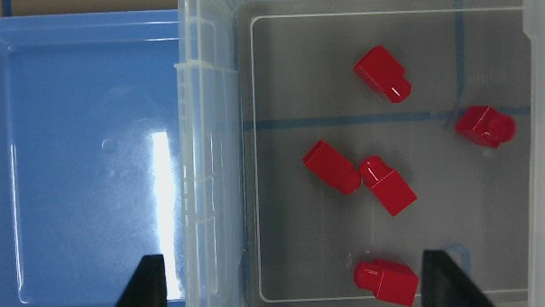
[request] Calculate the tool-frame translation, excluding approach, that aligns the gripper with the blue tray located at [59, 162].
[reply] left by 22.0 cm; down by 2.5 cm
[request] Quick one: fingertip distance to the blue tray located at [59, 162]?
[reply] 35.0 cm
